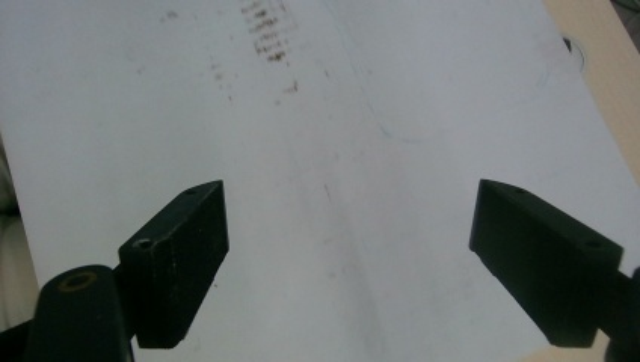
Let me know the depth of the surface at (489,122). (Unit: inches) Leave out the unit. 11.6
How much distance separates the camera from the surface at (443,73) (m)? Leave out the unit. 0.299
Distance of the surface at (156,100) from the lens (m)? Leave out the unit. 0.280
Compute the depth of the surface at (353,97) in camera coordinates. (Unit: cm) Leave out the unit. 29.0
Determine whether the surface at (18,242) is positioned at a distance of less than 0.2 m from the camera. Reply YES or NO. NO
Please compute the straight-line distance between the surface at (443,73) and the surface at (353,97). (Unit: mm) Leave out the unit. 87
